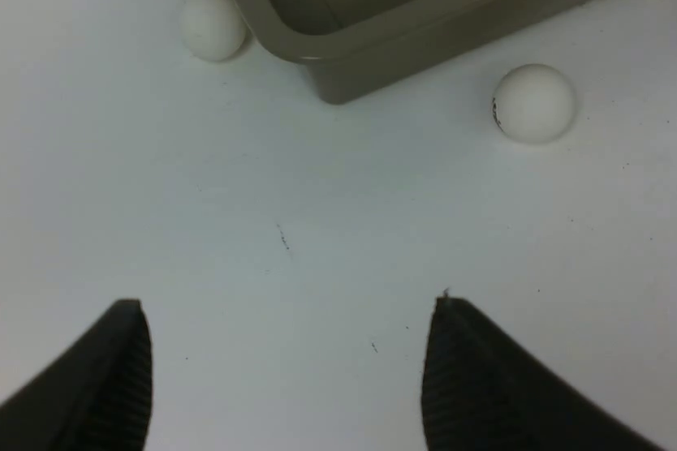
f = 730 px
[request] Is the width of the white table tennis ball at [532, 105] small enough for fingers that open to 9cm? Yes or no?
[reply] Yes.
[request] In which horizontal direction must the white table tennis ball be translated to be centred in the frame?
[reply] left
